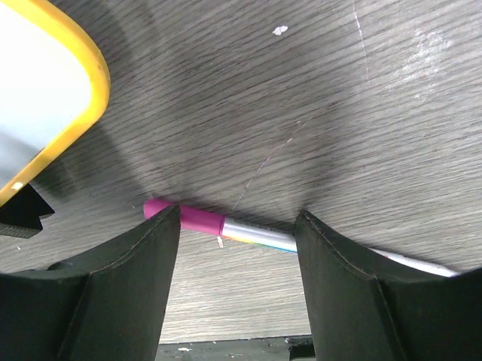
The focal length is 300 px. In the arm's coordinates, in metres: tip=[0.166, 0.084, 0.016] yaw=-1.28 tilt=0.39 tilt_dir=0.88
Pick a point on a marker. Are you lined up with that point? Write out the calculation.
Marker: pixel (248, 232)
Spot straight below the gripper: (239, 207)
Gap right in the picture ≈ 0.005 m
Gap up in the picture ≈ -0.013 m
Picture right, in the arm's axes = (cos(yaw), sin(yaw)) = (cos(-1.28), sin(-1.28)) = (0.287, -0.958)
Picture up, in the arm's axes = (-sin(yaw), cos(yaw)) = (0.958, 0.287)
Move = gap right × picture right + gap up × picture up = 0.005 × (0.287, -0.958) + (-0.013) × (0.958, 0.287) = (-0.011, -0.009) m
New position = tip + move = (0.166, 0.084) + (-0.011, -0.009) = (0.155, 0.075) m
Distance to move = √((-0.011)² + (-0.009)²) = 0.014 m
Lined up (within 0.02 m)? 0.014 < 0.02, so yes
